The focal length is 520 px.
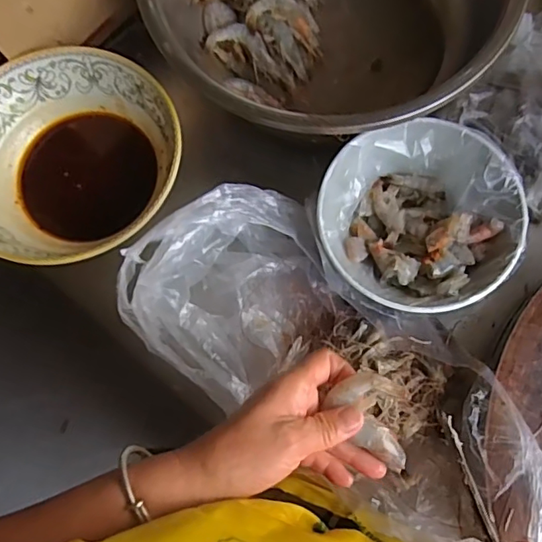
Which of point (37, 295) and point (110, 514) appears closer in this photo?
point (110, 514)

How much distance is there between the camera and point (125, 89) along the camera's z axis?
58.1cm

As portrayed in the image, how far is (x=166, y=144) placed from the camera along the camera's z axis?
0.563 m

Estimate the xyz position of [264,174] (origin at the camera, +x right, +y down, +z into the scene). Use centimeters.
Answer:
(-0.4, -13.4, 76.8)

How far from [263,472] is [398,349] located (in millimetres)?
208

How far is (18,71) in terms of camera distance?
0.583m

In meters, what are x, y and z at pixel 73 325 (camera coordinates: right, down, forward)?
(-0.475, 0.143, 1.360)

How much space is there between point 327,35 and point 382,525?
539 millimetres

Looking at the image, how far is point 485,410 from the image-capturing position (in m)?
0.407

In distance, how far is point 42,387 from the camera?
1355 millimetres

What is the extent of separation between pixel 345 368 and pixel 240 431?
0.083 metres

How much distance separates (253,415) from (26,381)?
3.983 feet

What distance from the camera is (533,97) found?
0.522 m

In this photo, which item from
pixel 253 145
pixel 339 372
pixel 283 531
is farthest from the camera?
pixel 253 145

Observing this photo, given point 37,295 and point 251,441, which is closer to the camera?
point 251,441

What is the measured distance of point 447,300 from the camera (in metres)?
0.444

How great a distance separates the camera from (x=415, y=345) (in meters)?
0.452

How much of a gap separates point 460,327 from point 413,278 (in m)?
0.091

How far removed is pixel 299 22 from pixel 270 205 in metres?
0.256

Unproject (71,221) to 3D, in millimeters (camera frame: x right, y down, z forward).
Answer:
(-264, -63, 766)

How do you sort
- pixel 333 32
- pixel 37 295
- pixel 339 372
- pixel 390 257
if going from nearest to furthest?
pixel 339 372 < pixel 390 257 < pixel 333 32 < pixel 37 295

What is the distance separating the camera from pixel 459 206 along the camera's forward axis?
0.497 metres

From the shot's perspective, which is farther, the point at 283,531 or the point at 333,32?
the point at 333,32
